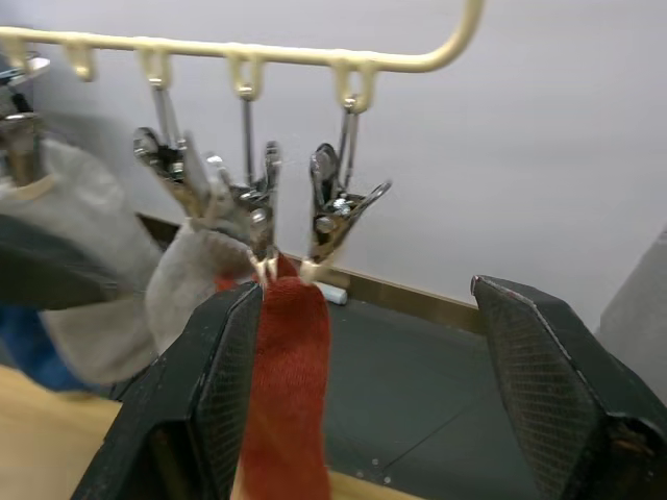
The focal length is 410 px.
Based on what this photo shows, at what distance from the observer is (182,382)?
0.063 meters

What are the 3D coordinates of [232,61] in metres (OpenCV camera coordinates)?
(-0.052, -0.094, 0.207)

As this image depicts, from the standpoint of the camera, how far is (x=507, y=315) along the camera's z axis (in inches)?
3.42

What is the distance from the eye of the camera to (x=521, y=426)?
79 millimetres

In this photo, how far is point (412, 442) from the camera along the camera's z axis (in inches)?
35.57

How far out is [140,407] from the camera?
6.1 centimetres

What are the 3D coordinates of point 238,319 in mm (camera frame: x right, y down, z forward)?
(-19, 15, 81)

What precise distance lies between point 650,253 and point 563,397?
0.985m

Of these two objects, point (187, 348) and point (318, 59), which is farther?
point (318, 59)

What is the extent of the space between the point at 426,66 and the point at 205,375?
0.586ft

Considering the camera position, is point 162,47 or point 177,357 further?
point 162,47

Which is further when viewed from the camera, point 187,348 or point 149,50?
point 149,50

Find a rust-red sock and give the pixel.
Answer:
(286,365)

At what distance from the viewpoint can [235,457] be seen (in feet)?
0.251

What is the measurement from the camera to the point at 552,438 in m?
0.068

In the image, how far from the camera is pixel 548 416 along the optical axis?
70mm
